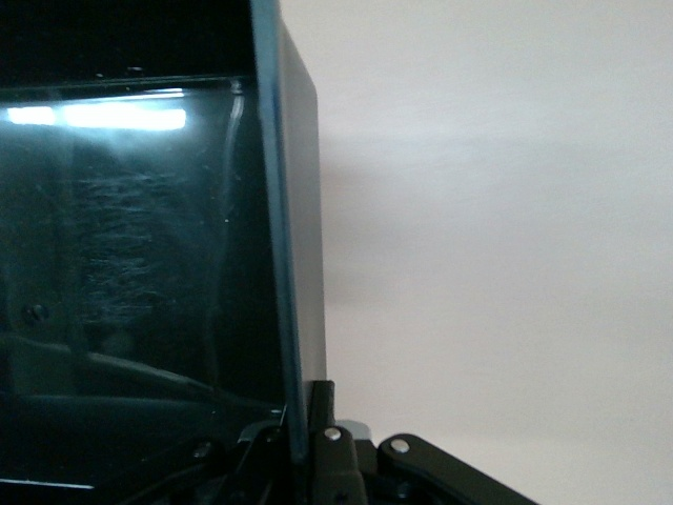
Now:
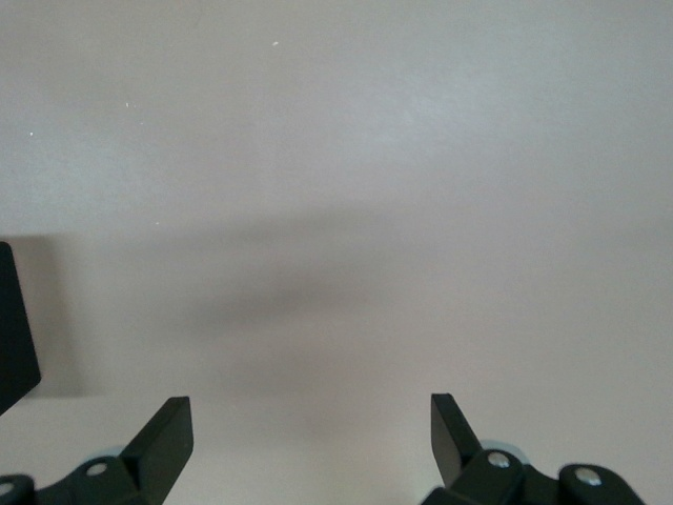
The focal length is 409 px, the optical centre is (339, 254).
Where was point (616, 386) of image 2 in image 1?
out of view
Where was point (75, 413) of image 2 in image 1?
out of view
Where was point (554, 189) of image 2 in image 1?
[616, 374]
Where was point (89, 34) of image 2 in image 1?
out of view
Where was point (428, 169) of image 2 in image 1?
[458, 308]
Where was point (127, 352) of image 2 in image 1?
out of view
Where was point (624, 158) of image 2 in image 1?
out of view
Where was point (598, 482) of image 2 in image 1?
on the gripper
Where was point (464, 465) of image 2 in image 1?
on the gripper
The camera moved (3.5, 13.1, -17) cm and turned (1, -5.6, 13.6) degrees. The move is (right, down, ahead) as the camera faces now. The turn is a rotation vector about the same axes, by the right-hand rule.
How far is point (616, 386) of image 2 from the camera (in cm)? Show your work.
Same point in image 1: out of view, so can't triangulate
Depth by eye ≈ 56.3 cm
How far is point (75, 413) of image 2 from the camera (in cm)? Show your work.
Same point in image 1: out of view, so can't triangulate
Depth by eye ≈ 63.8 cm
